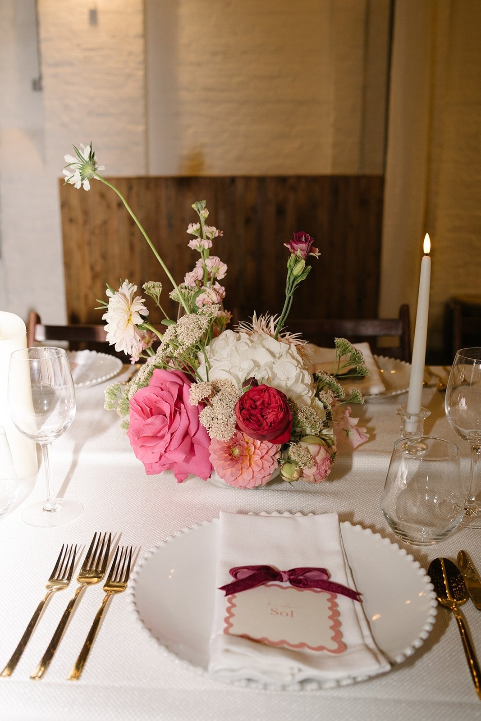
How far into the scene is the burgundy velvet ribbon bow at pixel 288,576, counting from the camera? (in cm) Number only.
97.0
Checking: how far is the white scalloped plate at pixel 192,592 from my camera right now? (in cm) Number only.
97.4
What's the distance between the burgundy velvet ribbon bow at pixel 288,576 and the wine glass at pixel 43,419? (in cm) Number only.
37.5
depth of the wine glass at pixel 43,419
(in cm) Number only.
114.8
